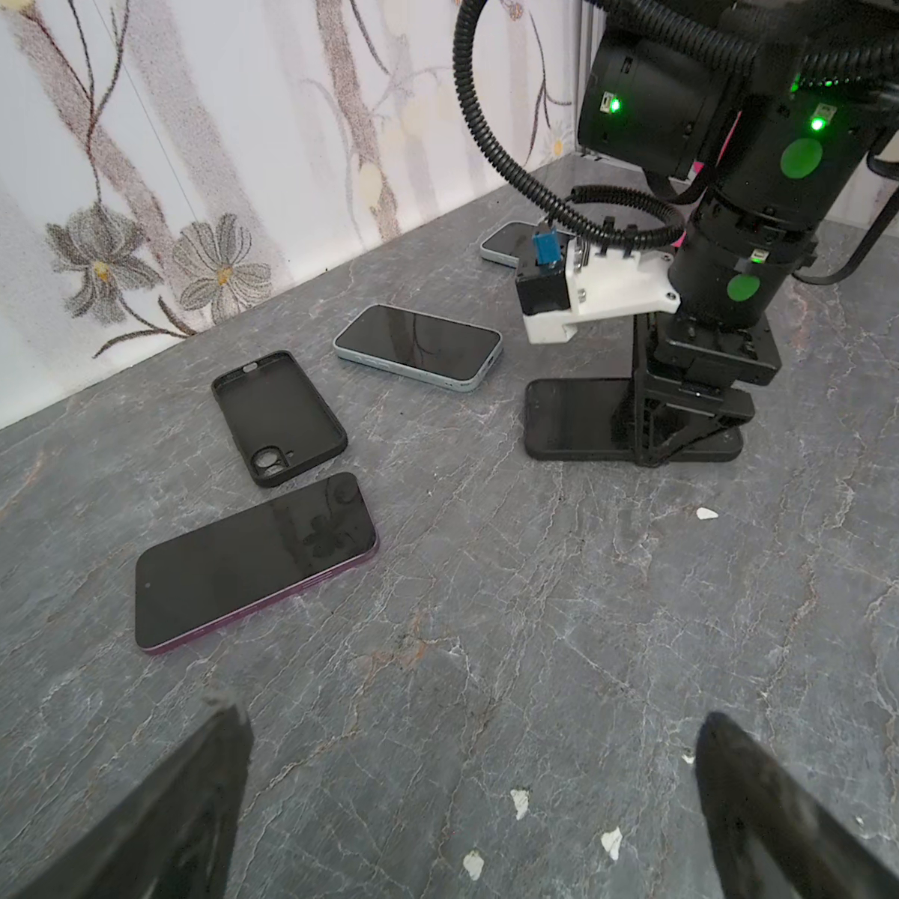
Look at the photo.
**Question:** how far sideways is the black phone case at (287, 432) from the tool tip
Report lengths in centimeters. Leave out the unit. Count right as positive.
**Answer:** -14.3

**Question:** How far does the purple phone sit to either side of the jaws (centimeters)? Leave out the unit. Positive means right.
**Answer:** -14.2

**Question:** I'd like the distance from the camera to the black phone case. Report lengths in centimeters. Leave out the unit.
**Answer:** 40.1

